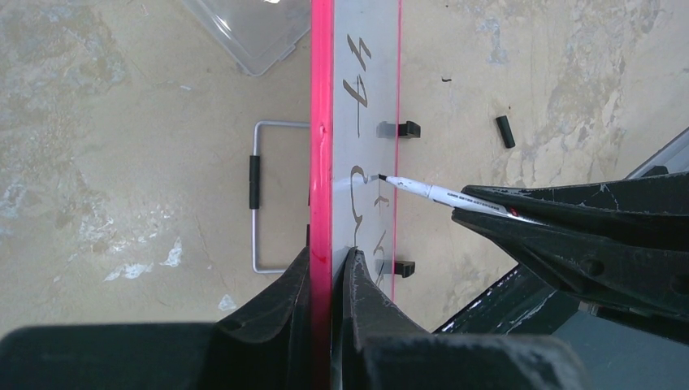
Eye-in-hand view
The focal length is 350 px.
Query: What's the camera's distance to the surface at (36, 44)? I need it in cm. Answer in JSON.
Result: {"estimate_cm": 28.7}
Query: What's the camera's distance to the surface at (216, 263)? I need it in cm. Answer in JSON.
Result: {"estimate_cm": 34.5}
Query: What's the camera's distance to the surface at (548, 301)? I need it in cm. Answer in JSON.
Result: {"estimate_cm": 46.8}
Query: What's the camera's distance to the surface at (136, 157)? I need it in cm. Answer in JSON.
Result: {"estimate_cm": 31.6}
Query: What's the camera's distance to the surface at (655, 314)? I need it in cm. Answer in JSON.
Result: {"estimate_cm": 15.7}
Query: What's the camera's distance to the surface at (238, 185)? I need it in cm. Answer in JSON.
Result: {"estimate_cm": 34.5}
